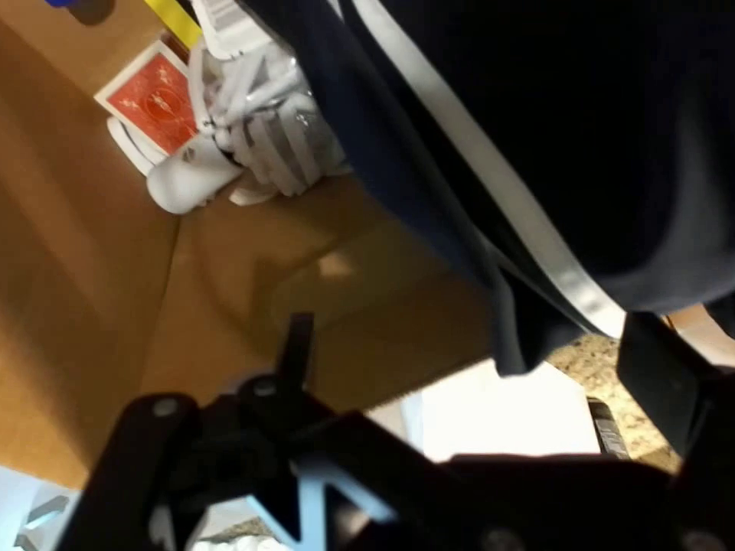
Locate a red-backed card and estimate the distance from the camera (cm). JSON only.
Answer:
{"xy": [152, 100], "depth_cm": 38.4}

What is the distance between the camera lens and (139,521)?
81 millimetres

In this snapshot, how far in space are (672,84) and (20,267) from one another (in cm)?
30.0

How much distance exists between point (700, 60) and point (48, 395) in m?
0.30

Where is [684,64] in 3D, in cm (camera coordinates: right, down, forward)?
(8.5, -5.6, 15.1)

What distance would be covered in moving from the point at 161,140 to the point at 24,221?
124 mm

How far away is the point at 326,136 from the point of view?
0.31 meters

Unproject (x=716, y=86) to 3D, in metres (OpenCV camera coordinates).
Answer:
(0.092, -0.050, 0.149)

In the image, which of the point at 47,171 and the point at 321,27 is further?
the point at 47,171

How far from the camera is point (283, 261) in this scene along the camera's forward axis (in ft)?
1.04

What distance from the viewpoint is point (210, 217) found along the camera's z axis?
15.72 inches

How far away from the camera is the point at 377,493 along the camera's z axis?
0.08 m

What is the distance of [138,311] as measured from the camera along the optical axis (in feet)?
1.16

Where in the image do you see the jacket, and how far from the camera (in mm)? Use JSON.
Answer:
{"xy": [599, 153], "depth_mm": 169}

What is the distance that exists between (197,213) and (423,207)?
28.2 cm

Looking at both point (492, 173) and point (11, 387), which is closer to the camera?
point (492, 173)

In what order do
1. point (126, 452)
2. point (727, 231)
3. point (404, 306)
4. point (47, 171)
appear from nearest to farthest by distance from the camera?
point (126, 452) → point (727, 231) → point (404, 306) → point (47, 171)

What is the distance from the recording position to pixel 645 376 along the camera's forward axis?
14.2 centimetres

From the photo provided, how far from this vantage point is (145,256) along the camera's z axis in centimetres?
38.1
